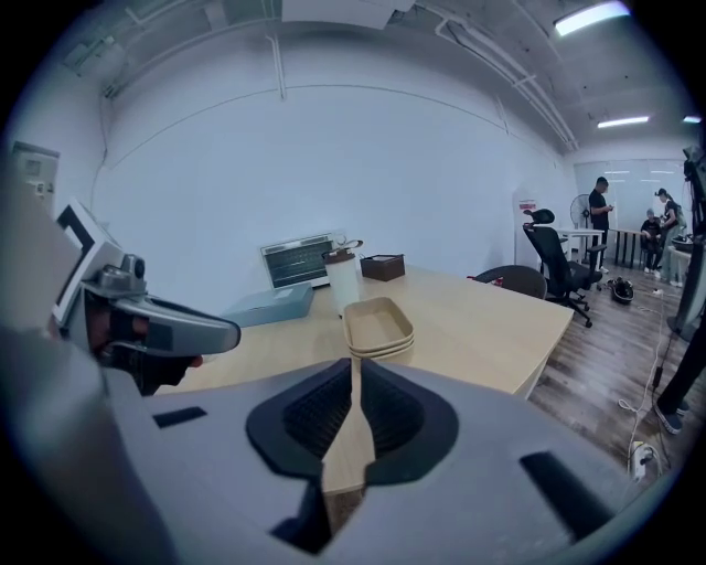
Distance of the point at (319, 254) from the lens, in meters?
Approx. 0.771 m
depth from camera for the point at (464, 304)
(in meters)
Approx. 0.414 m
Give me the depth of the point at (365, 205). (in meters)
Approx. 1.054 m
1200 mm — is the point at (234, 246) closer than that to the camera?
Yes
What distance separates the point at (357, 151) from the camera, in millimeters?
Approx. 969 mm
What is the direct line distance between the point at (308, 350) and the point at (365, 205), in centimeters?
Approx. 96.9 cm
